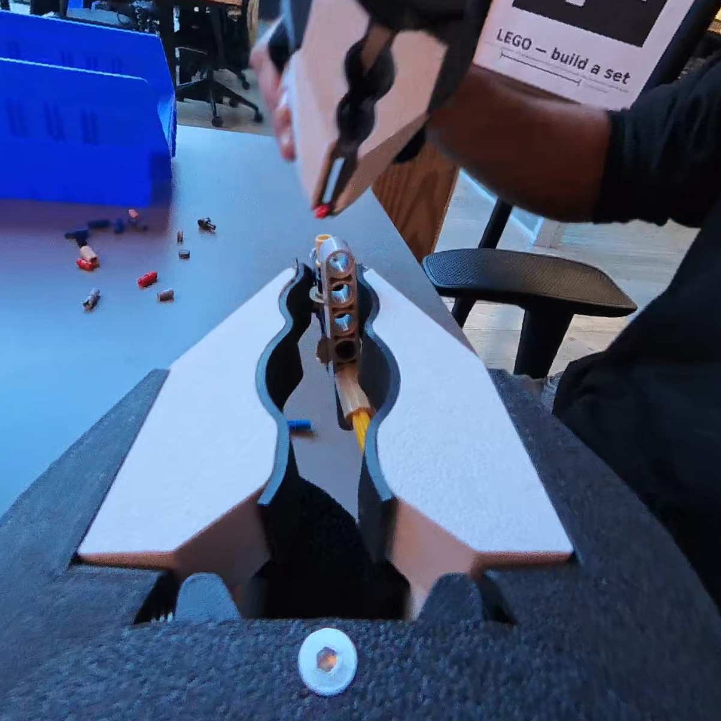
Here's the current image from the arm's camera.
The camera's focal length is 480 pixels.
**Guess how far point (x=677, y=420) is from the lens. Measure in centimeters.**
32.1

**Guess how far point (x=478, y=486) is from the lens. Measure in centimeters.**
7.6

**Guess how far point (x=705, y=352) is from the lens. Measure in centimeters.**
32.1

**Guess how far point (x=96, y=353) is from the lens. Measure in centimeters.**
25.0

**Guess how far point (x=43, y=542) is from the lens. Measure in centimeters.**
6.4

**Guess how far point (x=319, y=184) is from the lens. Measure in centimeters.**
18.2

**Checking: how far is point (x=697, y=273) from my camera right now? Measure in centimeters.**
35.3

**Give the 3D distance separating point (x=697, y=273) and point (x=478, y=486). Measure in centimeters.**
36.3

